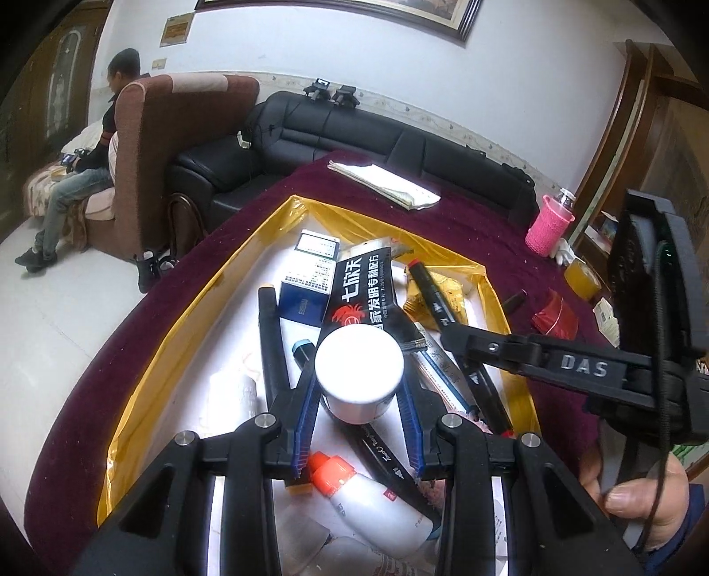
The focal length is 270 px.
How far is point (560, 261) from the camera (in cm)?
57.3
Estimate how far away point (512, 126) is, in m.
1.246
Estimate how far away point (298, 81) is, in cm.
123.0
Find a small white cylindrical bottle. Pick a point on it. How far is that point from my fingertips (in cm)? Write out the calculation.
Where the fingertips would meet: at (355, 371), depth ≈ 13.1 cm
Small white cylindrical bottle: at (359, 375), depth ≈ 9.7 cm
Ahead = object depth - fingertip depth = 9.7 - 13.1 = -3.4 cm
Right of the fingertips ≈ 0.1 cm
Down from the fingertips ≈ -0.7 cm
Distance = √(ahead² + right² + down²) = √((-3.4)² + 0.1² + (-0.7)²) = 3.5 cm
